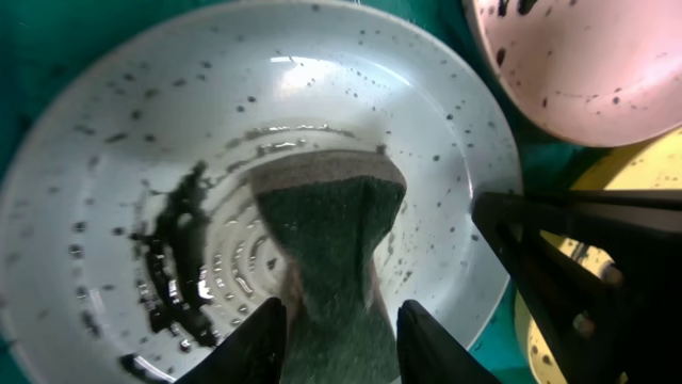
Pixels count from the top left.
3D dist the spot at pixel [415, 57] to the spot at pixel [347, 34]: 1.0 inches
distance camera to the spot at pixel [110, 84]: 3.9 inches
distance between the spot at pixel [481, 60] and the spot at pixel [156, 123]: 4.9 inches
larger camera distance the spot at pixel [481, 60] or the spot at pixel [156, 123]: The spot at pixel [481, 60]
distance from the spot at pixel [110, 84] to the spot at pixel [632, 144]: 8.6 inches
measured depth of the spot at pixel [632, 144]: 6.5 inches
